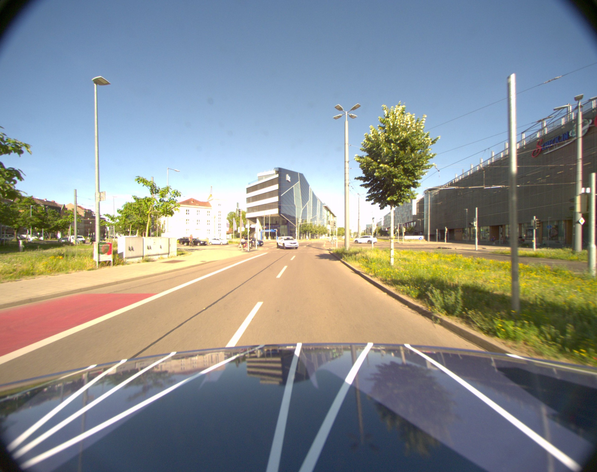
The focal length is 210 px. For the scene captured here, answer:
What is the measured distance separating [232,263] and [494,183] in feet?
242

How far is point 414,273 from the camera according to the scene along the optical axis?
24.5 feet

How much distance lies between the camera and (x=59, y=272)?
8745mm

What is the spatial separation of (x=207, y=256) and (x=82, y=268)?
309 inches

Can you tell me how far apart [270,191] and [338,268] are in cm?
5965

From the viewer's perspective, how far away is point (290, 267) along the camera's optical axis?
1106 cm

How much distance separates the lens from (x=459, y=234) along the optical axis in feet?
252

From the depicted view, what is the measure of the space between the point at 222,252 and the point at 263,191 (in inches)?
2023

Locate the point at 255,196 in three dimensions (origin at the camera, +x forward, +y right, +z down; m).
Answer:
(74.37, -15.84, -14.64)

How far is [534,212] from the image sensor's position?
44.2 m

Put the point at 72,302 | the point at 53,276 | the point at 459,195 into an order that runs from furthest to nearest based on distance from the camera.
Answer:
the point at 459,195 > the point at 53,276 > the point at 72,302

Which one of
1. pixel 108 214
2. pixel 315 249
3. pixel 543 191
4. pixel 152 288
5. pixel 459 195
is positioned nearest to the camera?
pixel 152 288

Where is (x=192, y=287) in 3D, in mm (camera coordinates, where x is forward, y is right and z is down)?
(7159, -3651, 1664)

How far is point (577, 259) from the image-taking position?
12.8m

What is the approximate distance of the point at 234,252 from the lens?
21.4 m

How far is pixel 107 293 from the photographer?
6.70m

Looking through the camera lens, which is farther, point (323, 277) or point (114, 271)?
point (114, 271)

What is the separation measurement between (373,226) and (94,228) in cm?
2197

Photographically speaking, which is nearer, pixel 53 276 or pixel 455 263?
pixel 53 276

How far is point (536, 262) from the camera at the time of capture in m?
14.2

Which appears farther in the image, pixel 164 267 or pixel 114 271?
pixel 164 267

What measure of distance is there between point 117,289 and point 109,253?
408 cm

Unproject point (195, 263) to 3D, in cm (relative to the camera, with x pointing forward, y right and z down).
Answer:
(1261, -624, 153)
